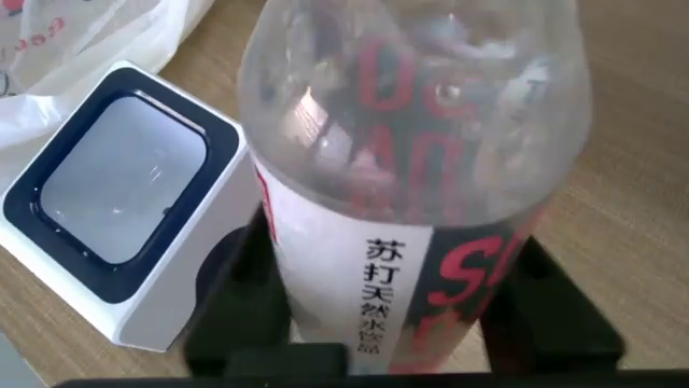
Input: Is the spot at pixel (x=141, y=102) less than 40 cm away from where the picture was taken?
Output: yep
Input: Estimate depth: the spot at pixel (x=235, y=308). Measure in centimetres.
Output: 7.4 cm
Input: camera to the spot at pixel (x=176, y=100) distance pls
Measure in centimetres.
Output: 16.7 cm
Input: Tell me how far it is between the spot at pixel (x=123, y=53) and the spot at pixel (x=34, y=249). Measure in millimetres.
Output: 165 mm
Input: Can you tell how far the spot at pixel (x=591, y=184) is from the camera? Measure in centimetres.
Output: 20.8 cm
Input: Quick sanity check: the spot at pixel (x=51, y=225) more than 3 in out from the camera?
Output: yep
